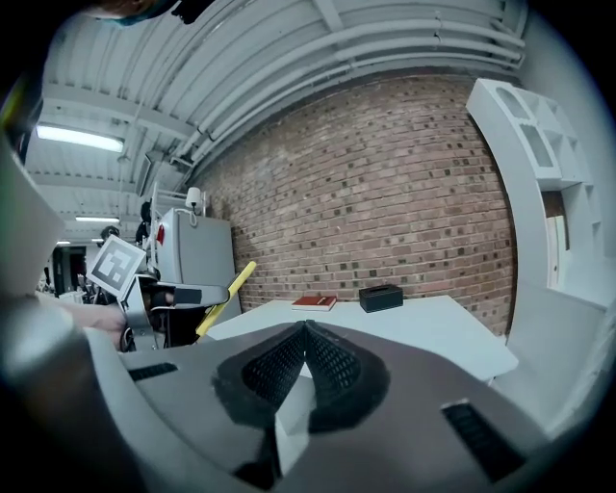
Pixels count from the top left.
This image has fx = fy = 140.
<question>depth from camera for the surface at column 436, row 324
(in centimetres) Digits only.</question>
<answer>40.4</answer>
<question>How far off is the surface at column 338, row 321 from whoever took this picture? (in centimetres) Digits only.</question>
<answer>63.8</answer>
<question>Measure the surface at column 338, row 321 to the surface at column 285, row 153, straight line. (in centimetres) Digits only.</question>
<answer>124.2</answer>
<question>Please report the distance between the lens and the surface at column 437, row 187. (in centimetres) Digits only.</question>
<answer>64.1</answer>
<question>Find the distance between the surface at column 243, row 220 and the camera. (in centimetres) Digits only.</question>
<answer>126.1</answer>
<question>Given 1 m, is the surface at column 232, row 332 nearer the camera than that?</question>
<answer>yes</answer>
